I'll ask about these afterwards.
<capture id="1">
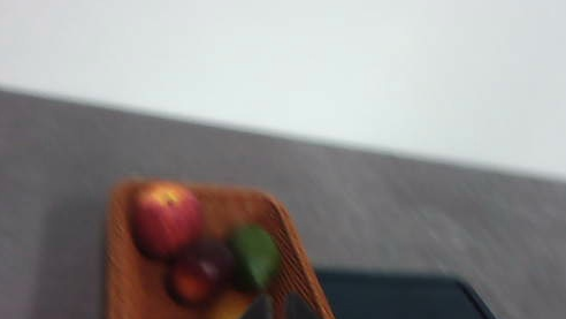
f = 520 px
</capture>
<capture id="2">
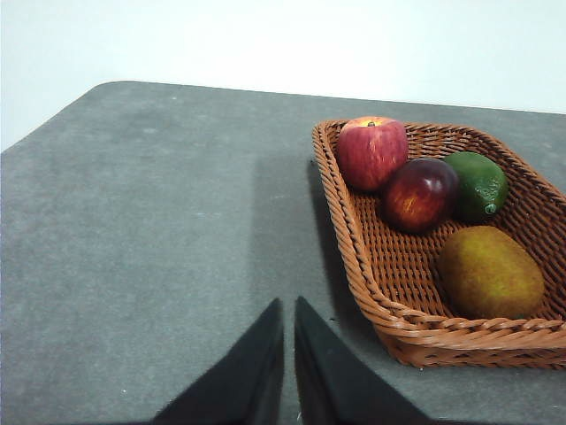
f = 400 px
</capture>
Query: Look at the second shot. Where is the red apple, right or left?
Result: right
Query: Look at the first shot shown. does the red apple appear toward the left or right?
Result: left
